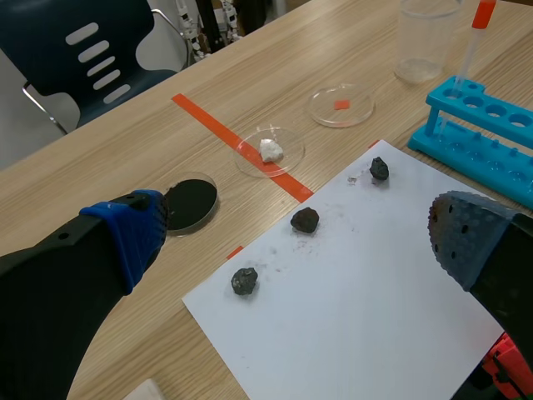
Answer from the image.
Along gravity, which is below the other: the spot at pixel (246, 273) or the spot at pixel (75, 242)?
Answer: the spot at pixel (246, 273)
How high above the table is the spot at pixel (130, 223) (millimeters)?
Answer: around 223 millimeters
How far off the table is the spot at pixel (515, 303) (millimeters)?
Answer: around 206 millimeters
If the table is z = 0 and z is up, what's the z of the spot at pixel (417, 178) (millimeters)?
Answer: around 0 millimeters
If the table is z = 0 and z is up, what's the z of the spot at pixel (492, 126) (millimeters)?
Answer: around 70 millimeters
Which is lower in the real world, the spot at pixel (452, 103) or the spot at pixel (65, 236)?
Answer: the spot at pixel (452, 103)
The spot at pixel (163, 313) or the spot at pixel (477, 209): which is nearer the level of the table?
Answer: the spot at pixel (163, 313)
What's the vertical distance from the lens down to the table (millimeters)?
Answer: around 290 millimeters
